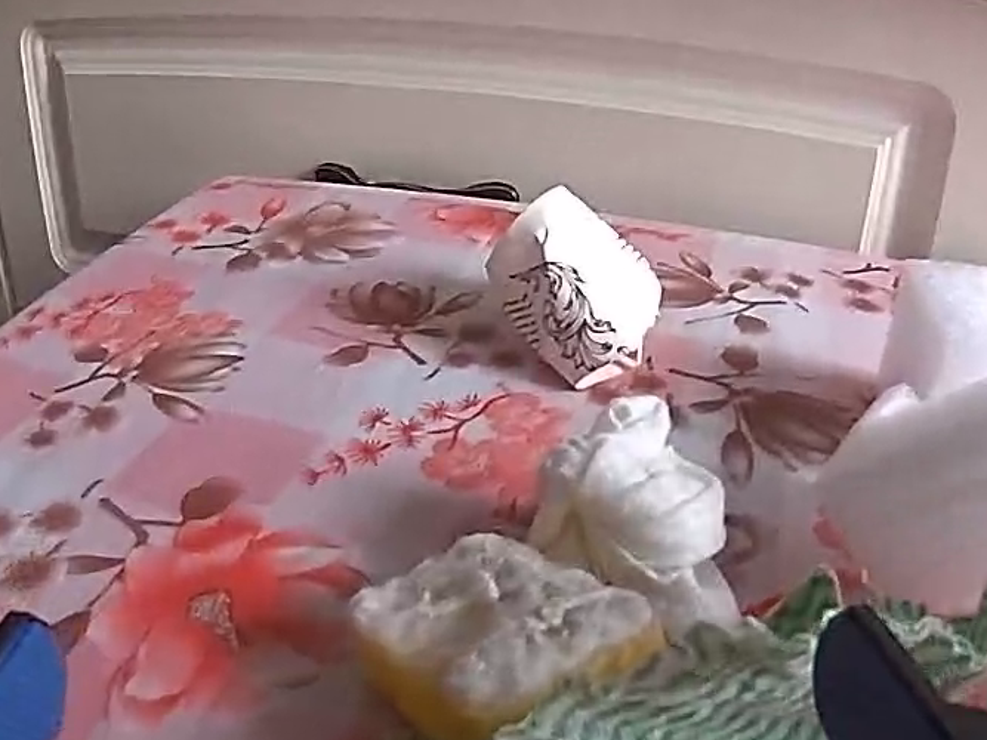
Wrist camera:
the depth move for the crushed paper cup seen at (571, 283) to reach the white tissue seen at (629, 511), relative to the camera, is closer
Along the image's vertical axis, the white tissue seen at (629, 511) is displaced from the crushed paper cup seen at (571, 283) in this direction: down.
